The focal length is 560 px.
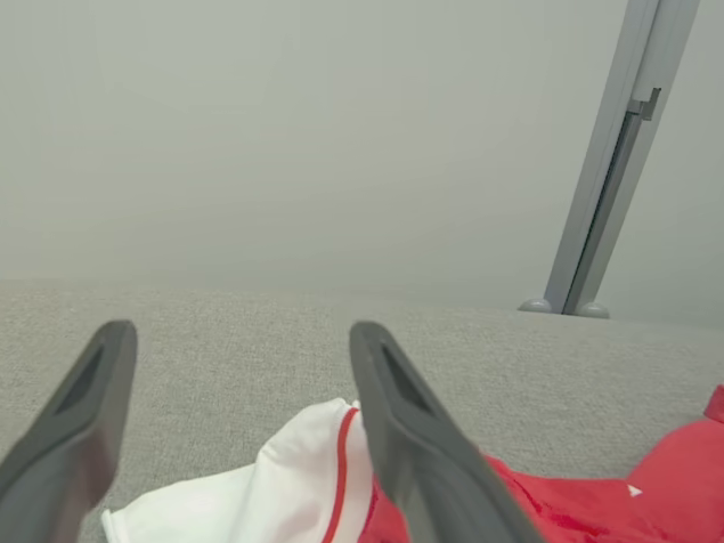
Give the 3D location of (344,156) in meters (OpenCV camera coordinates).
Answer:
(-0.021, -0.134, 0.672)

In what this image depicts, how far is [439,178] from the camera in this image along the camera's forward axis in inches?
27.00

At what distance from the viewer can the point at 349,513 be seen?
0.21 metres

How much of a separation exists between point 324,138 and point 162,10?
0.23 meters

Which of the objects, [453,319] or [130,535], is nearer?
[130,535]

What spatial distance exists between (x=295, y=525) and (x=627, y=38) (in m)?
0.61

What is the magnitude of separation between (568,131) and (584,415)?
0.43 meters

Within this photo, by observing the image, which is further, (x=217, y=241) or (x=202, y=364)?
(x=217, y=241)

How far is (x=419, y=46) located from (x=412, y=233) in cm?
21.2

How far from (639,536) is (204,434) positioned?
18.6 cm

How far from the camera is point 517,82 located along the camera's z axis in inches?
25.40

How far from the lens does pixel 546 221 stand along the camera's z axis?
2.335ft

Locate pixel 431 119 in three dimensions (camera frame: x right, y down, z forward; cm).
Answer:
(7.5, -17.0, 65.8)

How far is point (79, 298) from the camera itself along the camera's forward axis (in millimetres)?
402

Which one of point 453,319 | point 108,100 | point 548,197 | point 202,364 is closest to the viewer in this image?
point 202,364

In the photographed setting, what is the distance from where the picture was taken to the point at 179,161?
0.67 metres

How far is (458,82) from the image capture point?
642 millimetres

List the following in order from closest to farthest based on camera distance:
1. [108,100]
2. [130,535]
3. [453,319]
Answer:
[130,535] < [453,319] < [108,100]

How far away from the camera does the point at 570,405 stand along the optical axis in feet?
1.08

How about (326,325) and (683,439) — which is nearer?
(683,439)

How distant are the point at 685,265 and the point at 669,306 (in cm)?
5.7

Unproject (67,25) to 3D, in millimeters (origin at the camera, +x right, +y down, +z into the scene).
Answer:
(-334, -284, 601)

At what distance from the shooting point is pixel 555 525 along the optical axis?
0.574 ft
